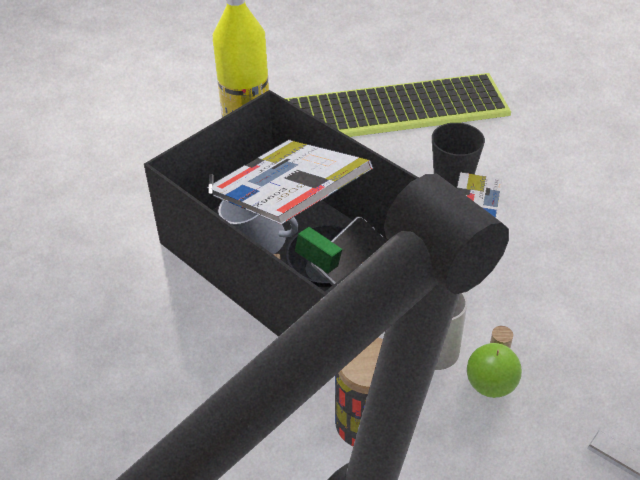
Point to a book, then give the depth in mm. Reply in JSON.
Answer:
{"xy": [289, 180], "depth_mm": 1247}

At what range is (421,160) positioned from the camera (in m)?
1.566

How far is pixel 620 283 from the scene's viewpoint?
1.351 meters

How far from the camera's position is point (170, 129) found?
5.381ft

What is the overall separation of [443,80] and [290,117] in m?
0.421

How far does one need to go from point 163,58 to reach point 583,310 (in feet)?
3.283

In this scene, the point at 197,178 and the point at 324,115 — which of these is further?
the point at 324,115

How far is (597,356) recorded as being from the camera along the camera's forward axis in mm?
1253

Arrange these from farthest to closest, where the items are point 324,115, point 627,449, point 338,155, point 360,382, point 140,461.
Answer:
point 324,115, point 338,155, point 627,449, point 360,382, point 140,461

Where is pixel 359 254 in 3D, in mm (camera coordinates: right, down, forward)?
(59, 22, 1300)

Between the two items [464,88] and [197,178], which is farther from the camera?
[464,88]

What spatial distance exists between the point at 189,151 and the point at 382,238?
1.084 feet

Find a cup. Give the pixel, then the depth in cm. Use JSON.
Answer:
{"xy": [456, 143], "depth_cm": 149.0}

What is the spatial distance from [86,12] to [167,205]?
82.0 centimetres

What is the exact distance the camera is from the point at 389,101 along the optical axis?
1.664m

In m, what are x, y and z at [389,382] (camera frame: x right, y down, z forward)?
(0.059, 0.122, 0.744)

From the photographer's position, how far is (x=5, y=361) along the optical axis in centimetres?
126.2

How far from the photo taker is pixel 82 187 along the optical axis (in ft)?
5.012

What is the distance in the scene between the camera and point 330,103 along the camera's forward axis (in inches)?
65.63
